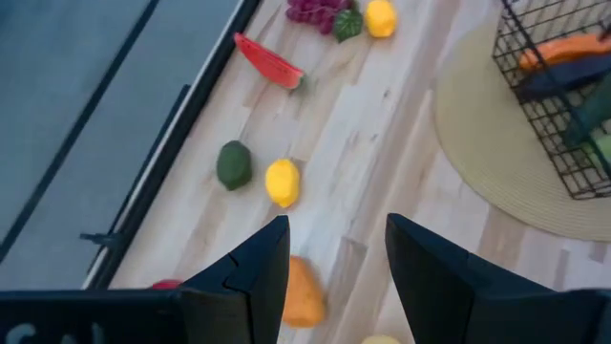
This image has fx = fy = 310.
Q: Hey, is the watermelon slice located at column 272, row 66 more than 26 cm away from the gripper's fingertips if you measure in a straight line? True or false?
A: True
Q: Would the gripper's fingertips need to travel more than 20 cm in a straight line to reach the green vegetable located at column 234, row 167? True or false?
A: True
